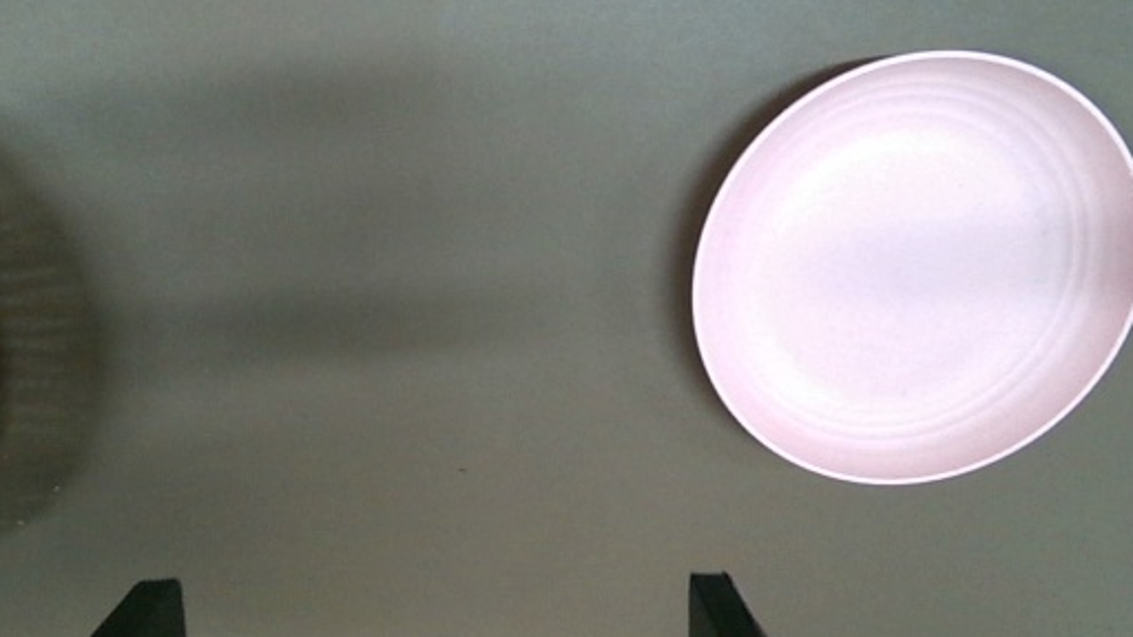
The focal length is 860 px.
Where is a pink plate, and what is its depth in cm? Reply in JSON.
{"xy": [923, 255], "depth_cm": 39.0}
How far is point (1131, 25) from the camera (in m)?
0.364
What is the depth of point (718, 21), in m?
0.367
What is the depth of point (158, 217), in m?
0.395
